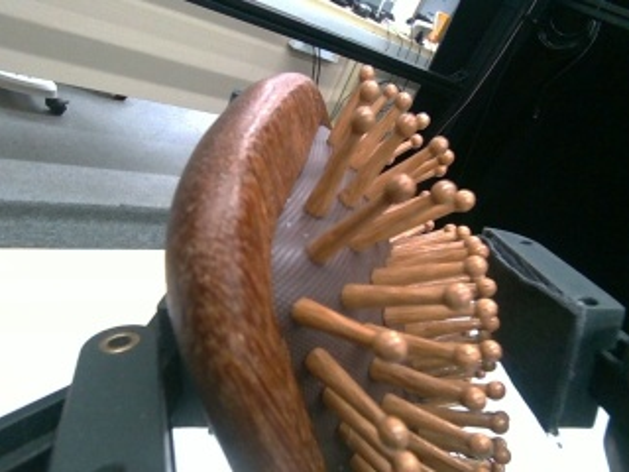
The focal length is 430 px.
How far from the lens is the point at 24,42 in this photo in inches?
40.10

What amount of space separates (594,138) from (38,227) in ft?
4.908

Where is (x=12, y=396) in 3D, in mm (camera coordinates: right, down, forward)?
(-146, 78, 208)

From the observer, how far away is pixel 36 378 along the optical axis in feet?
0.717

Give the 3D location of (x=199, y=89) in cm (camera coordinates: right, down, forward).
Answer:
(-34.1, -43.6, 127.1)

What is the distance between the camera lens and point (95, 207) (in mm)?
1257

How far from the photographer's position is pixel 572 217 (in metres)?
1.186

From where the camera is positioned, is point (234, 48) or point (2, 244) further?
point (234, 48)

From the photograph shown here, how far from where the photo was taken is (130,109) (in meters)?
1.796

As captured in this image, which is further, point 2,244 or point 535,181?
point 535,181

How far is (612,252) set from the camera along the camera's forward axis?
3.599 ft

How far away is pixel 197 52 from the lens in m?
1.188

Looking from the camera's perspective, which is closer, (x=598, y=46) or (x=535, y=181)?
(x=598, y=46)

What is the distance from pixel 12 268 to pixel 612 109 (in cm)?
131.9

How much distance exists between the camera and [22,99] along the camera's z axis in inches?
60.30

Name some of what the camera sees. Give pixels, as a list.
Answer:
- brush (297, 295)

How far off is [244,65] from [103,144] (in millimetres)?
622

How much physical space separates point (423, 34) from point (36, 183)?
4.407ft
